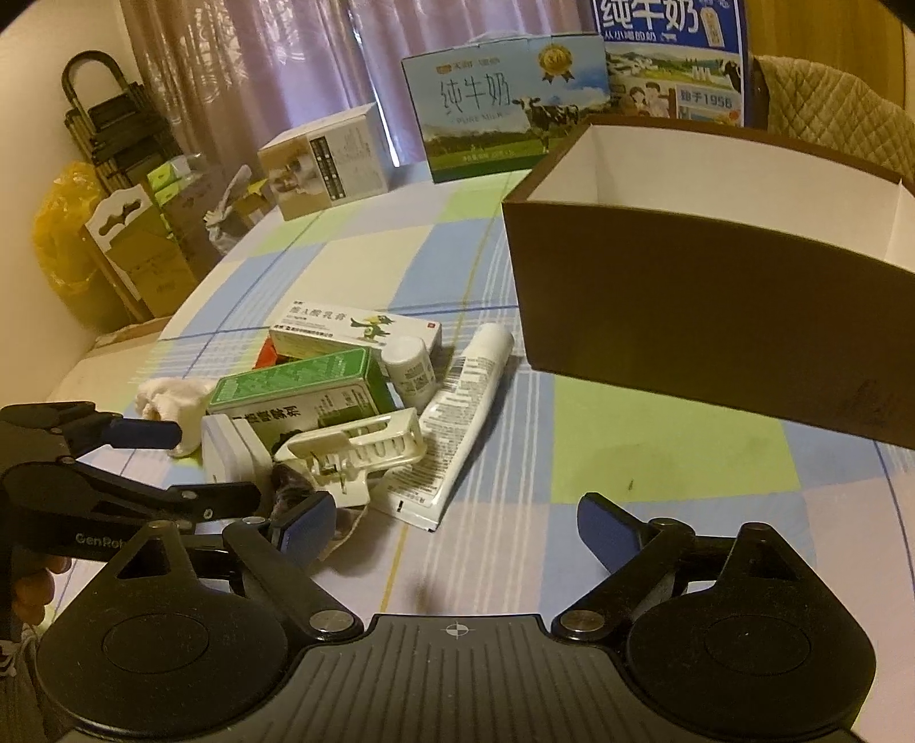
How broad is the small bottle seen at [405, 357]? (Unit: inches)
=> Around 1.0 in, I'd say.
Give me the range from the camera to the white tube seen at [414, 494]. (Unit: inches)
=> About 9.1 in from the camera.
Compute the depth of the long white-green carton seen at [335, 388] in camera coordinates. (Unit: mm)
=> Somewhere near 235 mm.
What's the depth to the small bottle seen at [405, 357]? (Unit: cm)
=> Depth: 25.0 cm.
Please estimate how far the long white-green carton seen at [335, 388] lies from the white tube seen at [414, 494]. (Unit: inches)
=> Best guess: 2.9 in.
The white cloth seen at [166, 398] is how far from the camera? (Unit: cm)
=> 26.8 cm, roughly.
